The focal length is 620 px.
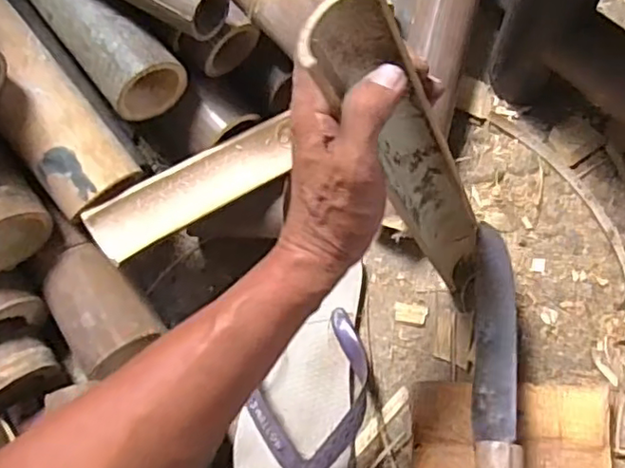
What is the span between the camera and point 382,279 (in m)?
0.610

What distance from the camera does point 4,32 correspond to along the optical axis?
539mm

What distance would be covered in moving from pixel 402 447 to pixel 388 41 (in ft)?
1.230

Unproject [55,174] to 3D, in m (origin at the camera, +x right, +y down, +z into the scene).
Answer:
(-0.208, -0.054, 0.542)

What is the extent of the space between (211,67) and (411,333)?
1.025 ft

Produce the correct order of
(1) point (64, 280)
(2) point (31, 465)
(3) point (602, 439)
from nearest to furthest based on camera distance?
(2) point (31, 465) < (3) point (602, 439) < (1) point (64, 280)

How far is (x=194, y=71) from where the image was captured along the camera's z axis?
23.00 inches

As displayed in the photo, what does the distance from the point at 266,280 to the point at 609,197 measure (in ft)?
1.363

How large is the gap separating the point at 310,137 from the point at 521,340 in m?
0.349

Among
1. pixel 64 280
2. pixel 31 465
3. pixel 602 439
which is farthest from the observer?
pixel 64 280

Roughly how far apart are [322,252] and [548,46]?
0.329 m

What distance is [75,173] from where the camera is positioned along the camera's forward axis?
54.0 cm

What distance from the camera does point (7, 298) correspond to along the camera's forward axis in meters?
0.564

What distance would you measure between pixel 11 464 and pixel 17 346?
25.4cm

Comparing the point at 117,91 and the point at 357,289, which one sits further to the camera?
the point at 357,289

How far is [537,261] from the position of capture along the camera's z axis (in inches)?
23.67

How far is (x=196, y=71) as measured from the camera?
58.4cm

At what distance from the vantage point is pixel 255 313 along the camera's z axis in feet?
1.145

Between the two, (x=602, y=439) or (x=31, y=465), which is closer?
(x=31, y=465)

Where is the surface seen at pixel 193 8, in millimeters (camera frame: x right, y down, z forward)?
(-95, -186, 502)

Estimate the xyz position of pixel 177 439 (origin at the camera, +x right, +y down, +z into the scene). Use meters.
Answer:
(-0.065, 0.101, 0.340)

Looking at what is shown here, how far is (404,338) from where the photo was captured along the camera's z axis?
59.2 centimetres
